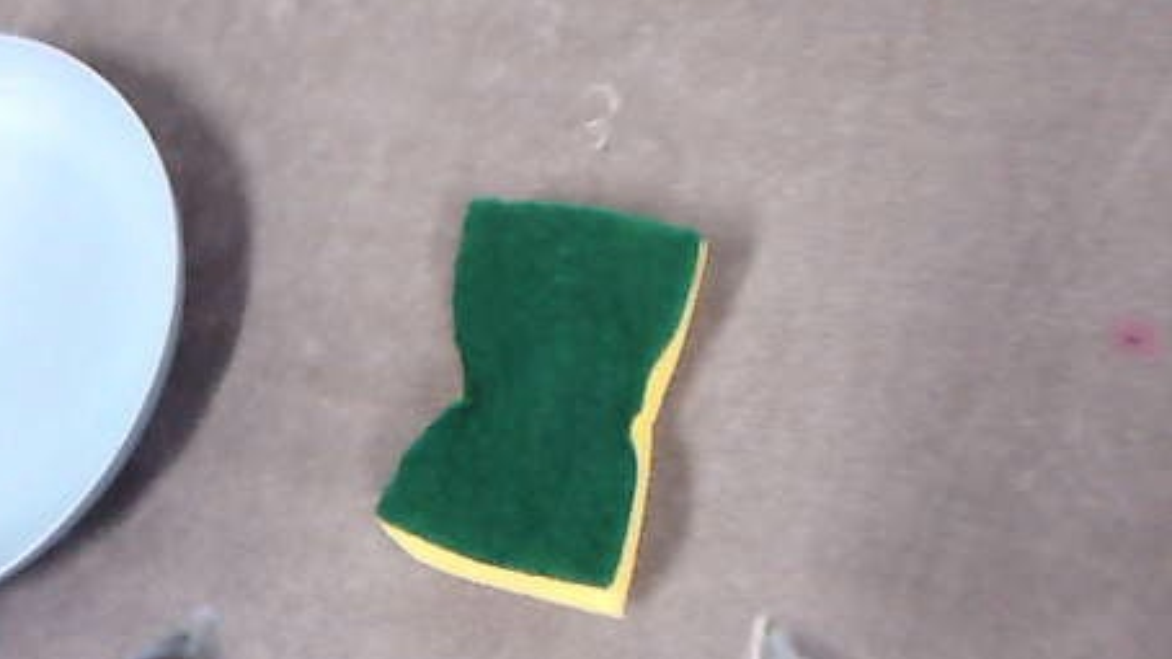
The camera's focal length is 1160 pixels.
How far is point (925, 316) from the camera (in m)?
0.311
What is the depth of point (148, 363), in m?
0.357
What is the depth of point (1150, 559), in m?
0.278
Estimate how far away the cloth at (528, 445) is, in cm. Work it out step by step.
True span ≈ 10.4 cm
Edges: (494, 585), (589, 206)
Span in the image = sqrt((589 - 494)^2 + (585 - 206)^2) = 391 px
Distance from the camera = focal length * true span / span in the image = 1160 * 10.4 / 391 = 30.9 cm
